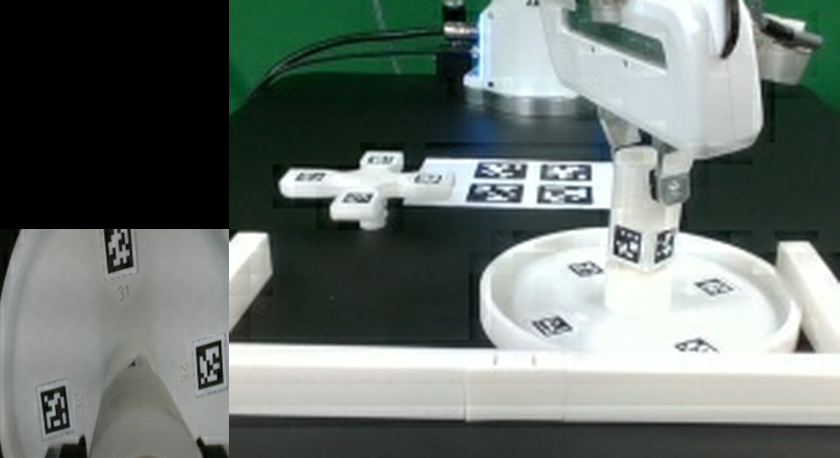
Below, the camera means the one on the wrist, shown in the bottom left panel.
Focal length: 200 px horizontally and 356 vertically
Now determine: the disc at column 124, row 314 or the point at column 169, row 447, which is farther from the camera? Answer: disc at column 124, row 314
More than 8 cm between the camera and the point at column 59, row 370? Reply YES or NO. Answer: YES
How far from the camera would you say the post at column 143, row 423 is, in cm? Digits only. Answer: 6.5
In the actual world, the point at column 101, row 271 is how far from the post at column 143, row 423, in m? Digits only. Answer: 0.102
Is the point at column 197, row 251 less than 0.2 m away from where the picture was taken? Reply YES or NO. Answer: YES
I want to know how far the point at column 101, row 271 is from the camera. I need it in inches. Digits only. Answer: 6.1
